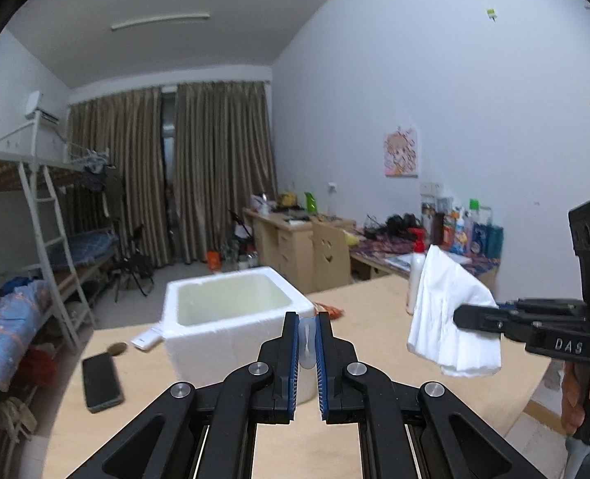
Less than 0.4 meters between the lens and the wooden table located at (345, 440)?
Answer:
Yes.
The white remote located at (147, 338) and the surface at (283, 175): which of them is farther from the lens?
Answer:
the surface at (283, 175)
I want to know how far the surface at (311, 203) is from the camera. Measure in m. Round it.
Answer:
The depth is 2.6 meters.
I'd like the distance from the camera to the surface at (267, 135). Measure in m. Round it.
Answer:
Roughly 3.6 meters from the viewpoint.
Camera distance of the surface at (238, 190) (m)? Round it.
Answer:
3.6 meters.
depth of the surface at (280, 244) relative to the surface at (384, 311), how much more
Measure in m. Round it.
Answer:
1.5 meters farther.
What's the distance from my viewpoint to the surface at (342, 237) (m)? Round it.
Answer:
1.1 meters from the camera.
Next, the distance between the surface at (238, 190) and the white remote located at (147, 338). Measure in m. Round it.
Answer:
3.3 meters
